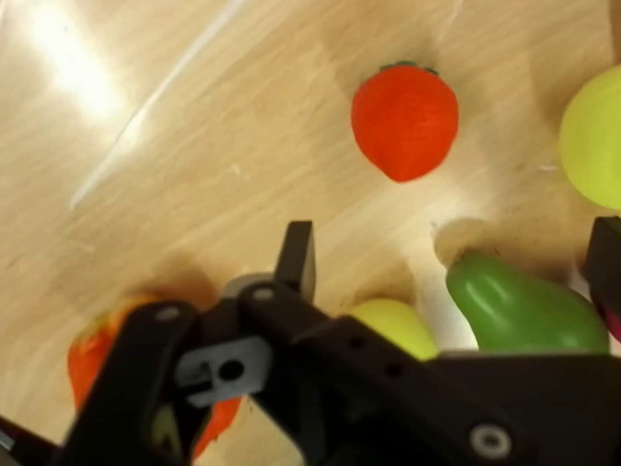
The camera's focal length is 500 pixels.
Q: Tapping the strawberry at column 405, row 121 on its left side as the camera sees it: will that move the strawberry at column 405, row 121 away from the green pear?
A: no
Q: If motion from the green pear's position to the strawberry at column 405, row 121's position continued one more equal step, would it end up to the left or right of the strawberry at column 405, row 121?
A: left
